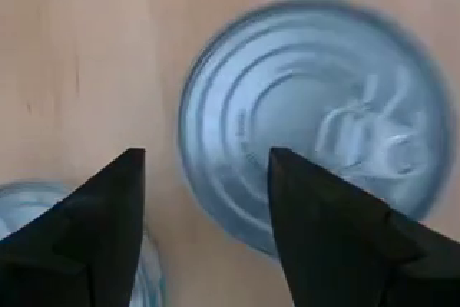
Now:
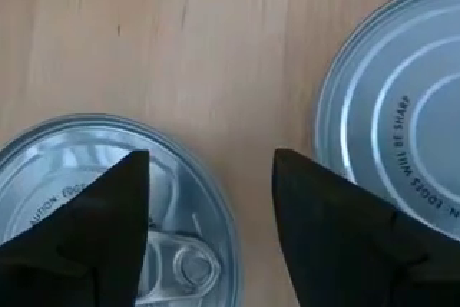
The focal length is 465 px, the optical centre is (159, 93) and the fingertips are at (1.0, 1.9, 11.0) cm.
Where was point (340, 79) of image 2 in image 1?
[194, 106]
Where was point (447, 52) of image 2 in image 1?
[265, 66]
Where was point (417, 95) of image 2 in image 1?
[251, 106]
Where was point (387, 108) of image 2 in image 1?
[232, 122]
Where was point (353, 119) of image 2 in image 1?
[209, 138]
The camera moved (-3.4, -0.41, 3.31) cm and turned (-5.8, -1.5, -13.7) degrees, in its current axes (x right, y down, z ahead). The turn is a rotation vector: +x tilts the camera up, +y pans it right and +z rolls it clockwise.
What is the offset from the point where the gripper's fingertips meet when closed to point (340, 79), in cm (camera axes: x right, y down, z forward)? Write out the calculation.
In image 1: (194, 106)
Lens distortion: small
Corrected for the turn = (194, 106) rotated by (5.8, 1.5, 13.7) degrees = (208, 69)
Shift in x = 208 - 340 = -132 px
Pixels from centre = 208 - 159 = 49 px
Depth = (focal length × move right - pixels from centre × move ahead) / shift = (465 × (-3.4) - 49 × 3.31) / (-132) = (-1581 - 162.19) / (-132) = -1743.19 / (-132) = 13.2 cm
Right of the camera = (x - centre x) × depth / focal length = (340 - 159) × 13.2 / 465 = 5.1 cm
Down from the camera = (y - centre y) × depth / focal length = (79 - 93) × 13.2 / 465 = -0.4 cm
Offset = (right, down, depth) - fingertips = (5.1, -0.4, 13.2) - (1.0, 1.9, 11.0) = (4.1, -2.3, 2.2) cm
Between the fingers? no
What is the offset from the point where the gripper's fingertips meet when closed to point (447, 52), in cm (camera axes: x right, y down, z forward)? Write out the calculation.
In image 1: (265, 66)
Lens distortion: small
Corrected for the turn = (265, 66) rotated by (5.8, 1.5, 13.7) degrees = (288, 46)
Shift in x = 288 - 447 = -159 px
Pixels from centre = 288 - 159 = 129 px
Depth = (focal length × move right - pixels from centre × move ahead) / shift = (465 × (-3.4) - 129 × 3.31) / (-159) = (-1581 - 426.99) / (-159) = -2007.99 / (-159) = 12.6 cm
Right of the camera = (x - centre x) × depth / focal length = (447 - 159) × 12.6 / 465 = 7.8 cm
Down from the camera = (y - centre y) × depth / focal length = (52 - 93) × 12.6 / 465 = -1.1 cm
Offset = (right, down, depth) - fingertips = (7.8, -1.1, 12.6) - (1.0, 1.9, 11.0) = (6.8, -3.0, 1.6) cm
Between the fingers? no
